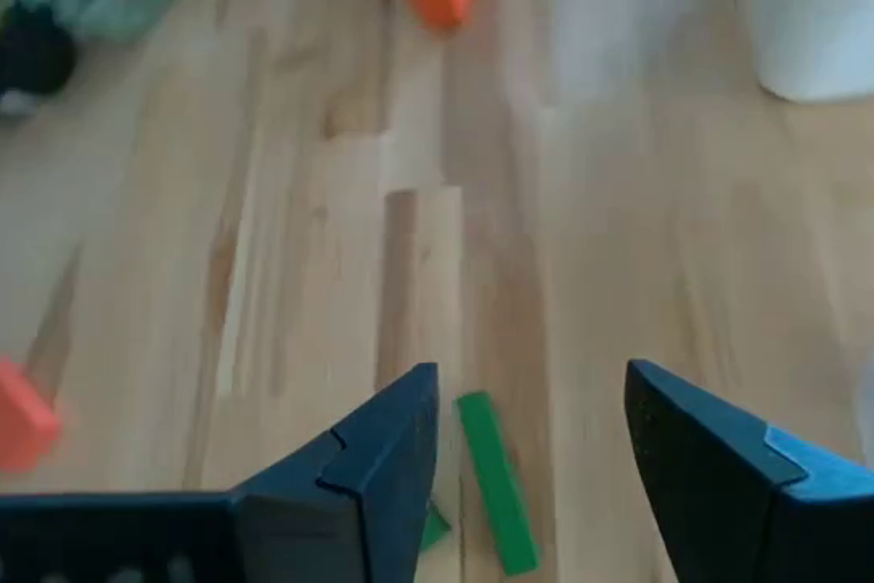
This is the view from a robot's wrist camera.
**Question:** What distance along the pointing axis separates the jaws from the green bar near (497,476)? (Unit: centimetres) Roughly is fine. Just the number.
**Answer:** 10

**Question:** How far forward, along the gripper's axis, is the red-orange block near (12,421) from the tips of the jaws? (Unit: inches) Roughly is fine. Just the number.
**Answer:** 5

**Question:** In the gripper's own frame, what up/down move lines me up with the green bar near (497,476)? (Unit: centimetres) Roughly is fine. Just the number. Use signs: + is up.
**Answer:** -10

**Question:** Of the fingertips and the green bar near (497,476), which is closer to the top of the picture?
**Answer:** the fingertips

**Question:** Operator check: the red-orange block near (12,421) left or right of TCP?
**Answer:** left

